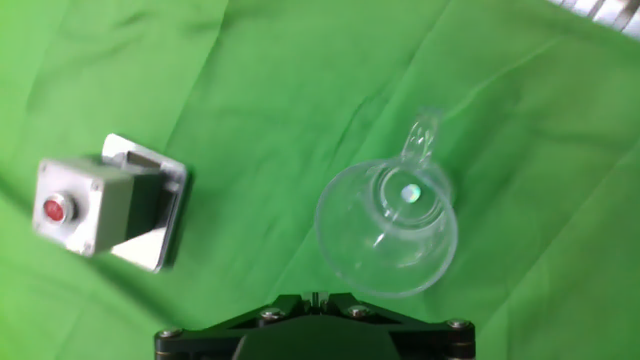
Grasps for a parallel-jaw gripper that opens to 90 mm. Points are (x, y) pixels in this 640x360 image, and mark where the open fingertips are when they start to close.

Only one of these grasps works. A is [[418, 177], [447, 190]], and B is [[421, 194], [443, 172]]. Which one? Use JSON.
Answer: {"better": "B", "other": "finger_hits_object"}

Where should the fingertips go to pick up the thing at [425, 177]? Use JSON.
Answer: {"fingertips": [[414, 191], [437, 163]]}

